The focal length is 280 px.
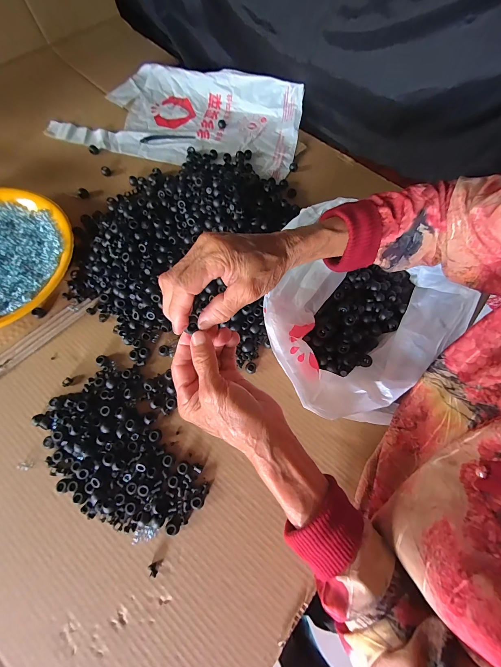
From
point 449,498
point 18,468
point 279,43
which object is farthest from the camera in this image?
point 279,43

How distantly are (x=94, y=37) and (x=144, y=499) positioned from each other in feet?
3.168

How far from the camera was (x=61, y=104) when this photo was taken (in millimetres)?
556

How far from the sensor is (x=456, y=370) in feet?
0.900

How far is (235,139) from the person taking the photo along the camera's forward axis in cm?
54.6

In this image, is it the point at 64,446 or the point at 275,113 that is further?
the point at 275,113

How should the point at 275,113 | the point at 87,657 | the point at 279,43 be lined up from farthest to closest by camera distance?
1. the point at 275,113
2. the point at 279,43
3. the point at 87,657

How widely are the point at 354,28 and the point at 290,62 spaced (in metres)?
0.124

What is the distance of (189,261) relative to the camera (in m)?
0.221

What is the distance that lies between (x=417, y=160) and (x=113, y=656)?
0.789 m

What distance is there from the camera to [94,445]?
1.089 feet

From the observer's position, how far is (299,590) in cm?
30.0

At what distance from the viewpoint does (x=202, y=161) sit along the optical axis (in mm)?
508

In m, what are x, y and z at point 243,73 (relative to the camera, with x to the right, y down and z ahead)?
(-0.014, -0.508, 0.541)

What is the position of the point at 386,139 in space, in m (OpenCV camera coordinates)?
(0.247, -0.353, 0.504)

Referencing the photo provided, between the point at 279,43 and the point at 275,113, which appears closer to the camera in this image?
the point at 279,43

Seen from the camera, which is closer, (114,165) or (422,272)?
(422,272)

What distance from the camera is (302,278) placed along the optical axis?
360mm

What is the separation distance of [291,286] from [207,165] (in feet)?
1.040

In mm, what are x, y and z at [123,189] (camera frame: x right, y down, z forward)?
(-222, -252, 485)

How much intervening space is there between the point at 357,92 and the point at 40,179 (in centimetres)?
57.4

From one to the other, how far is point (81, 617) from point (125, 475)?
0.135m

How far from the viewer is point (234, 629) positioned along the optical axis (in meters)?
0.286
